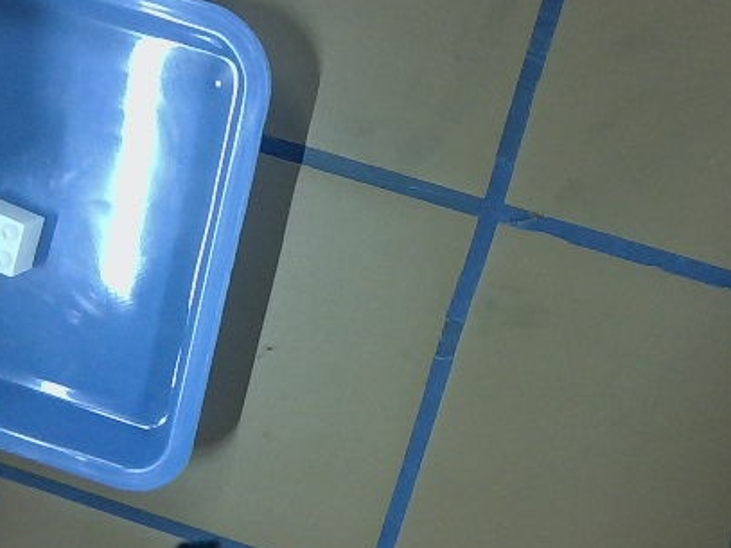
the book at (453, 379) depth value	can't see any book
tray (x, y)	(101, 381)
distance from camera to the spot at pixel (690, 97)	0.383 m
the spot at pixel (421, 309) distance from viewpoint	0.438 m
